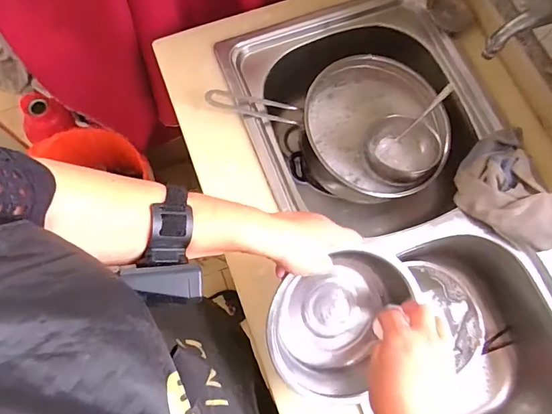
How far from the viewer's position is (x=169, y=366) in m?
0.26

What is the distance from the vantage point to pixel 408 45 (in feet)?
2.46

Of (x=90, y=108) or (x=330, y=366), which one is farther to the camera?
(x=90, y=108)

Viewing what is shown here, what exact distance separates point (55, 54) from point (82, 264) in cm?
83.8

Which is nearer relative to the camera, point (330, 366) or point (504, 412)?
point (330, 366)

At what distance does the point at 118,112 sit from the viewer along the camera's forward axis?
3.456ft

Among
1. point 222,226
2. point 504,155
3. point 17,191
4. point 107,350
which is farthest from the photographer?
point 504,155

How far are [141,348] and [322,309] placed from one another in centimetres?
33.1

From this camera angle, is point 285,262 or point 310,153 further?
point 310,153

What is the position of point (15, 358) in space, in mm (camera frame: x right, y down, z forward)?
(-110, 64, 178)

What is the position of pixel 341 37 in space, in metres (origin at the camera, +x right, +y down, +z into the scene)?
(0.117, -0.303, 0.756)

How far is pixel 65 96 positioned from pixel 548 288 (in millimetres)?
1046

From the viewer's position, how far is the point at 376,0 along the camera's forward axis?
0.75 metres

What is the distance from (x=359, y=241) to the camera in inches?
18.72

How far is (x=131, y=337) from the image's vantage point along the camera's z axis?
0.24 metres

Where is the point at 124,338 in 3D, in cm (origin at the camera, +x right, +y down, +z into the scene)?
(-8.5, 7.4, 23.8)

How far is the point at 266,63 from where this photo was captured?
72.0cm

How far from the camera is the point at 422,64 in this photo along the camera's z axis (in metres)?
0.76

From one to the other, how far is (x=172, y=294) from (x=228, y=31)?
513 mm

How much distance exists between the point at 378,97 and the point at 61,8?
67.0 centimetres

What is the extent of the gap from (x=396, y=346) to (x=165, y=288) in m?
0.21

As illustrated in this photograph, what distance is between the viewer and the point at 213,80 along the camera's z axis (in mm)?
690

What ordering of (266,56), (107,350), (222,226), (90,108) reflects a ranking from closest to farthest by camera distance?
(107,350) < (222,226) < (266,56) < (90,108)
